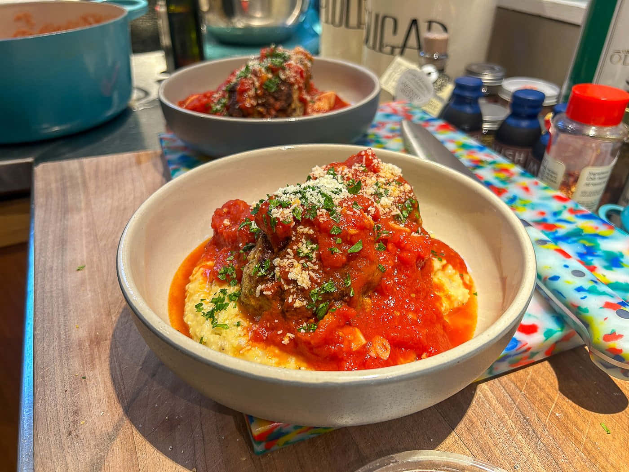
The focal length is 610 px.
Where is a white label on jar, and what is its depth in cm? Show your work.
Location: (591, 185)
Edges: (581, 204), (604, 165)
Size in pixels = √((604 − 581)² + (204 − 165)²) = 45 px
True size ≈ 3.8 cm
Distance = focal length × true size / size in pixels = 610 × 3.8 / 45 = 51.5 cm
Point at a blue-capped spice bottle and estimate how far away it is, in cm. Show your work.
Location: (520, 126)
Edges: (510, 160), (532, 89)
Size in pixels = √((532 − 510)² + (160 − 89)²) = 74 px
True size ≈ 7.2 cm
Distance = focal length × true size / size in pixels = 610 × 7.2 / 74 = 59.4 cm
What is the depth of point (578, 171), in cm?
51.6
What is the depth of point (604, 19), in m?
0.569
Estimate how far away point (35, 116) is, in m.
0.637
